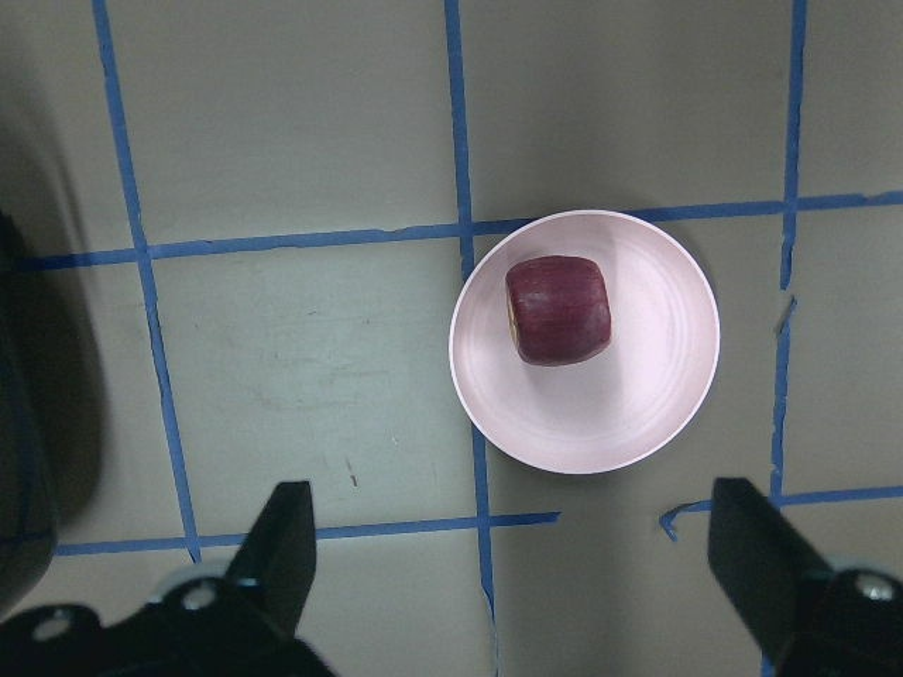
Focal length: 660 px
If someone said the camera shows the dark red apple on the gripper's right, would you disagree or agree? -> agree
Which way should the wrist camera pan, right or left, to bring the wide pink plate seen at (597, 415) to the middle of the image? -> right
